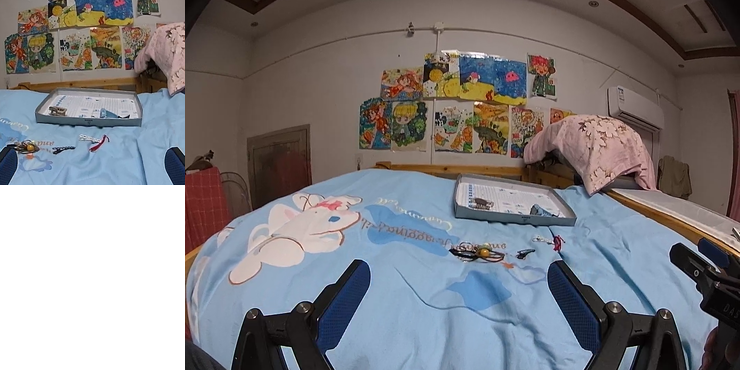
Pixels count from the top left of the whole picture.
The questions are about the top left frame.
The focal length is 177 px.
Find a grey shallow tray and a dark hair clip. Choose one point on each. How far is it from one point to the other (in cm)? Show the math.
Grey shallow tray: pixel (88, 122), depth ~ 53.9 cm
Dark hair clip: pixel (61, 149), depth ~ 39.7 cm
Gap across the image ~ 7.8 cm
Depth gap = 53.9 - 39.7 = 14.2 cm
Straight-line distance = sqrt(gap across the image**2 + depth gap**2) = sqrt(7.8**2 + 14.2**2) = 16.2 cm
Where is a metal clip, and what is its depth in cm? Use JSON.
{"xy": [57, 111], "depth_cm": 57.9}
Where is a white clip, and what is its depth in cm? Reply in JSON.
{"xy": [88, 139], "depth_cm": 44.7}
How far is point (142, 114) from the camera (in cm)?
59.2
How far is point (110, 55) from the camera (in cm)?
147.4
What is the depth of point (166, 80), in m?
1.03
